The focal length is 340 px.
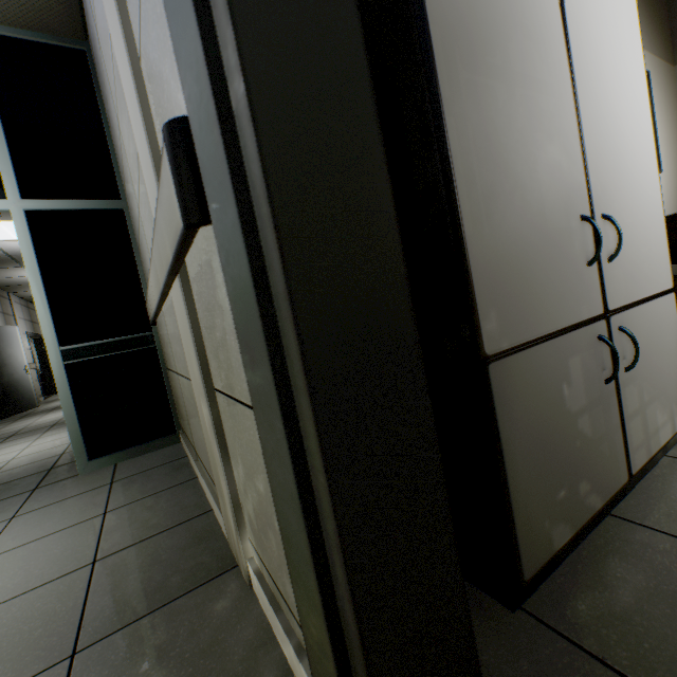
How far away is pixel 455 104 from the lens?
73cm

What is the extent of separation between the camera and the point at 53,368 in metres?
2.48

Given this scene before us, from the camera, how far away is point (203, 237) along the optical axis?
2.47 feet

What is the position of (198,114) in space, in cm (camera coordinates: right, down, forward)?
(-21, -33, 51)

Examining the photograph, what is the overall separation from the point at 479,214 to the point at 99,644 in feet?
5.10

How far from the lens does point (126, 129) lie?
1.63 m

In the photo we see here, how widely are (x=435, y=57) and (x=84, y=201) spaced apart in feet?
9.61

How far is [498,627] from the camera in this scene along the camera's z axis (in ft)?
2.63

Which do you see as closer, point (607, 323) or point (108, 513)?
point (607, 323)

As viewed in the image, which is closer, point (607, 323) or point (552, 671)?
point (552, 671)

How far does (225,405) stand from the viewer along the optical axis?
94 cm

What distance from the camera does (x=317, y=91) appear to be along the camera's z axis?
45 cm

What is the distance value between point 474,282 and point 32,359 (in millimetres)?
13767

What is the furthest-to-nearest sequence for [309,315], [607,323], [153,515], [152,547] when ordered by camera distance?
[153,515] → [152,547] → [607,323] → [309,315]

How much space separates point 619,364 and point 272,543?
115 centimetres

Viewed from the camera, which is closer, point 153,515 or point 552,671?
point 552,671

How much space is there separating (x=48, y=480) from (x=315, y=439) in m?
3.19

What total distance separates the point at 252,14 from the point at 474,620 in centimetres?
124

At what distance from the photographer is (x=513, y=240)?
81 centimetres

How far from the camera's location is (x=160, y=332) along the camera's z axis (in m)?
2.63

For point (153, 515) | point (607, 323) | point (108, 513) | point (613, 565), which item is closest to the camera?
point (613, 565)

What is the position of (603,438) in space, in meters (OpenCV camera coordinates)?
(0.78, 0.29, 1.00)

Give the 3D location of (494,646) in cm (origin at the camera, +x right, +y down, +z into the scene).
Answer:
(35, 69, 76)
